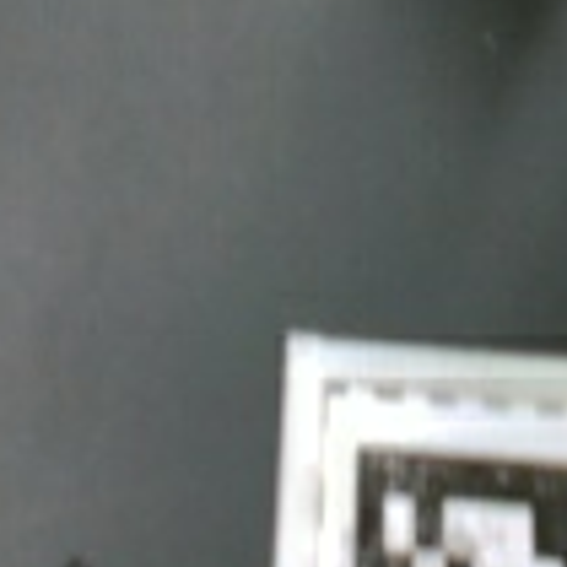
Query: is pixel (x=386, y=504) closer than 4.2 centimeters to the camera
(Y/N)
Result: N.
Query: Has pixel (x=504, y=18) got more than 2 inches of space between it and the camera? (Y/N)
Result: Y.
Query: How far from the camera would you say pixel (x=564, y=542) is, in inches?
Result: Roughly 2.8 inches.
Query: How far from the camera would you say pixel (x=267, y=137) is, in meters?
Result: Roughly 0.117 meters.
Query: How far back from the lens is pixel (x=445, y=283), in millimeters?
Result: Roughly 110 millimeters.
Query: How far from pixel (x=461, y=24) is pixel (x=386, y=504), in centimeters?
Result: Roughly 5.9 centimeters.
